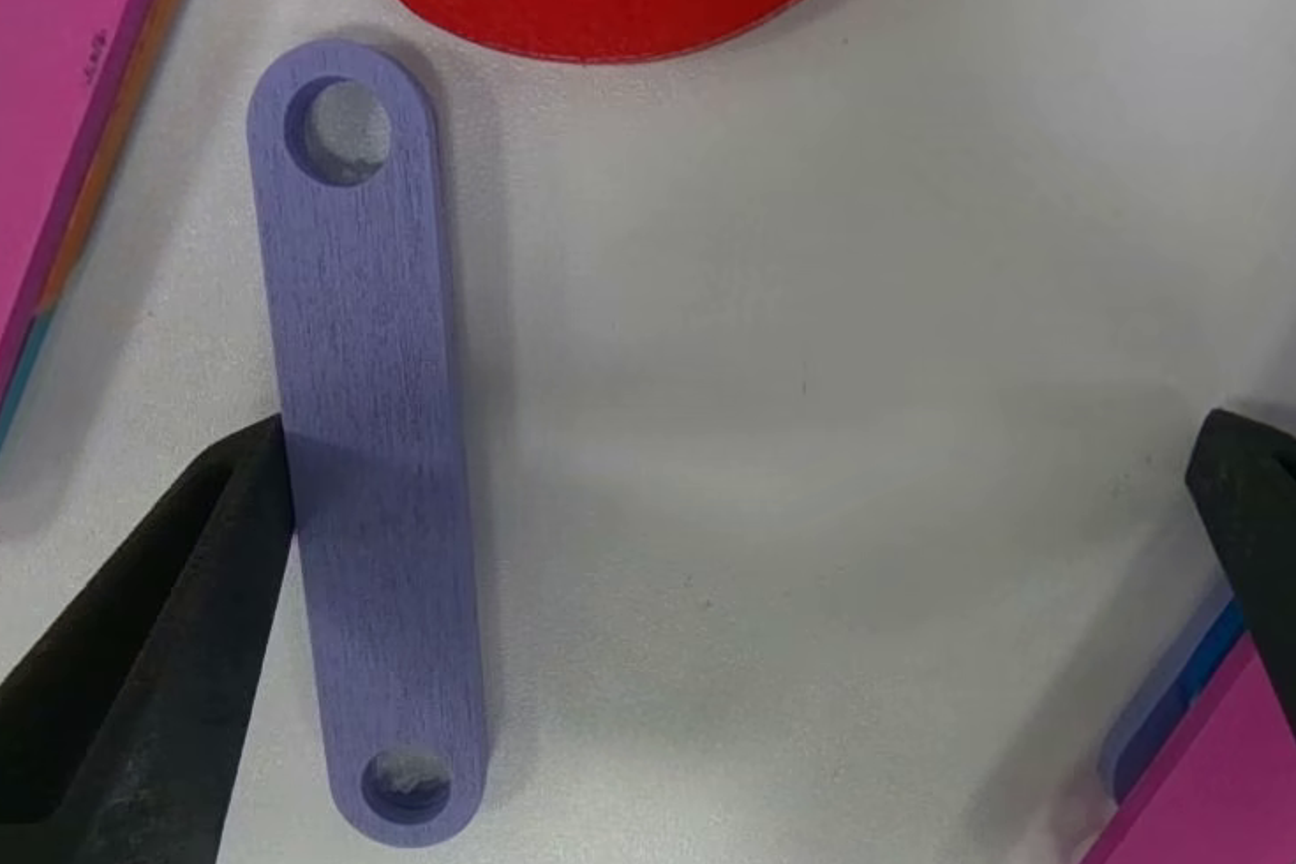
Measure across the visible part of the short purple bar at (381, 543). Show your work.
Real span ≈ 8.8 cm
Opposite edges: (335, 40), (410, 846)
Span in pixels = √((410 - 335)² + (846 - 40)²) = 809 px
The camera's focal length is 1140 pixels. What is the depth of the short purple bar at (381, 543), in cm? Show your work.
Distance = focal length · real span / span in pixels = 1140 · 8.8 / 809 = 12.4 cm
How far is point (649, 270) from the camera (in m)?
0.120
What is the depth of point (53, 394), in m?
0.124
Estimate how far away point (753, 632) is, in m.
0.131
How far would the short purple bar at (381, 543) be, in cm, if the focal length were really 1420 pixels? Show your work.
Distance = focal length · real span / span in pixels = 1420 · 8.8 / 809 = 15.4 cm
